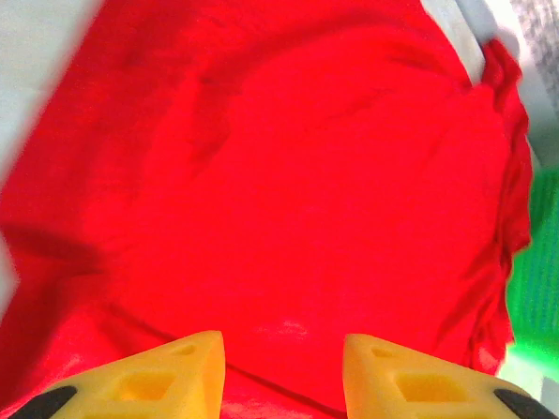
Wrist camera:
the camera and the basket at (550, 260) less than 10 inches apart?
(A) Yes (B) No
B
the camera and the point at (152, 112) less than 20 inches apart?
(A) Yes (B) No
A
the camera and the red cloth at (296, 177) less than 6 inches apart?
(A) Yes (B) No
B
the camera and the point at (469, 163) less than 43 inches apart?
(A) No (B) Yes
B
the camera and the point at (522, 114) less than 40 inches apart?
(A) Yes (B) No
A
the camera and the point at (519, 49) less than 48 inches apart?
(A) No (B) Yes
B
